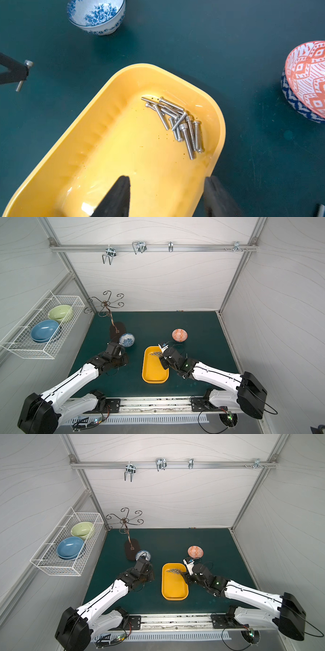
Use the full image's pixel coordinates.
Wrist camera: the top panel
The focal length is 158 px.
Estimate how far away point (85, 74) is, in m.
0.31
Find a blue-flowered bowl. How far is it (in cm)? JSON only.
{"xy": [97, 7], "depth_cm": 35.0}
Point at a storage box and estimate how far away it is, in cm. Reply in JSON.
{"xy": [109, 149], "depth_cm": 24.6}
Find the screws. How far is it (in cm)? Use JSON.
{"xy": [177, 121], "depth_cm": 24.7}
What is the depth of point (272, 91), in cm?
26.8
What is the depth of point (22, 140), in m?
0.26
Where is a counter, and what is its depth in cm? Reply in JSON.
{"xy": [201, 31], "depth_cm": 33.9}
